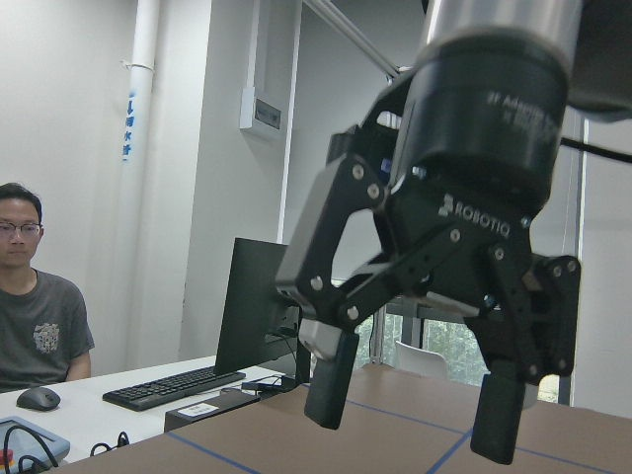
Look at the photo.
[request] Which one's further back, the spot at pixel column 62, row 446 or the spot at pixel column 393, row 201?
[reply] The spot at pixel column 62, row 446.
[request] I'd like the distance from the camera to the spot at pixel column 355, row 399.
[reply] Approximately 104.9 cm.
[request] Looking at this photo, what's the depth of the spot at pixel column 74, row 181?
[reply] Approximately 241.3 cm.
[request] Between the spot at pixel column 13, row 411 and the spot at pixel column 71, row 163, which is nearer the lens?
[reply] The spot at pixel column 13, row 411.
[request] I want to know how far the spot at pixel column 441, row 430 is from the camera.
[reply] Approximately 89.3 cm.
